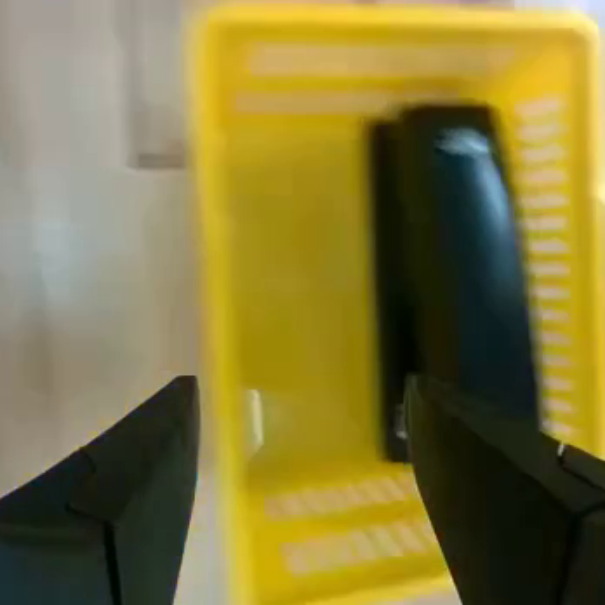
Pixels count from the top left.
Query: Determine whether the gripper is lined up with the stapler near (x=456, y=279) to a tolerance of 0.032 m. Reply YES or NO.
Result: NO
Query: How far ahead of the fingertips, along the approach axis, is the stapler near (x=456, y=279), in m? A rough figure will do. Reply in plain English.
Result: The axial distance from the jaws to the stapler near (x=456, y=279) is 0.06 m.
